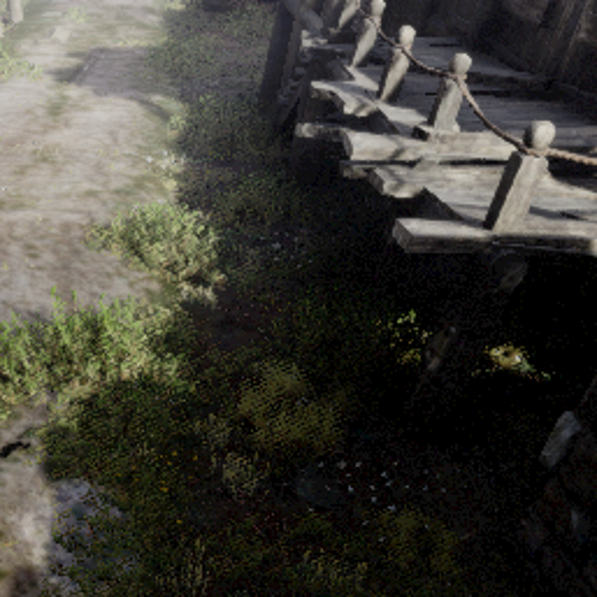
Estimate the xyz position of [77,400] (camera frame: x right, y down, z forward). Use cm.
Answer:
(-192, 87, 617)

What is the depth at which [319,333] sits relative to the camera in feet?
26.0

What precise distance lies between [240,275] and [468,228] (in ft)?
12.3

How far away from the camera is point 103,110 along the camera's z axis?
15.3 metres

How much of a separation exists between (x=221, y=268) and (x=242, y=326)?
1541 mm

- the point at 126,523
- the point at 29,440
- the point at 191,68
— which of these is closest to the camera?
the point at 126,523

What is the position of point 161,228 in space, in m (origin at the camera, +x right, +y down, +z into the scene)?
(-1.77, -0.83, 9.42)

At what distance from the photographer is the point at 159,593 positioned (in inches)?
184

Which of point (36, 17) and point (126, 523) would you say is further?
point (36, 17)

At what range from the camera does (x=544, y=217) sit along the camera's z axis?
7.11 metres

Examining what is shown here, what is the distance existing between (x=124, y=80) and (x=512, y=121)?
37.1 ft

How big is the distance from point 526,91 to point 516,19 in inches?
85.5

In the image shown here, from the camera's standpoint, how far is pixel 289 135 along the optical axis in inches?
604

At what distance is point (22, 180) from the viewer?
11.3 metres

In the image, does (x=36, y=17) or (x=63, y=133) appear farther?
(x=36, y=17)

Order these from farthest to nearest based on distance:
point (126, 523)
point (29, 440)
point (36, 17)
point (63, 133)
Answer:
point (36, 17) → point (63, 133) → point (29, 440) → point (126, 523)

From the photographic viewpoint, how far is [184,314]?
8470 mm

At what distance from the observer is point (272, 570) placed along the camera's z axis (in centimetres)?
507

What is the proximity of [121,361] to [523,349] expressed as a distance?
4313 mm

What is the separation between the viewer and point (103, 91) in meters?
16.8

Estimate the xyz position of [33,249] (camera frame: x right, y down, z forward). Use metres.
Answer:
(-3.32, -0.61, 9.04)

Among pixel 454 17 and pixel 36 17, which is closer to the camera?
pixel 454 17

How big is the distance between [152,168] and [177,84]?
6.47 metres
